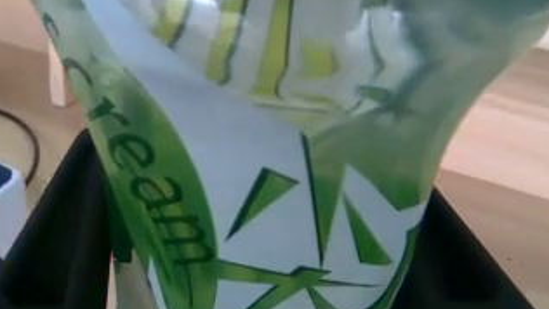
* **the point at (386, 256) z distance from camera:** 3 inches.
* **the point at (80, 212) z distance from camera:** 4 inches.
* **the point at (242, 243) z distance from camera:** 3 inches.
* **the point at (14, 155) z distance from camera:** 19 inches.
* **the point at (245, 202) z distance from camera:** 3 inches.
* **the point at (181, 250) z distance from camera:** 3 inches.
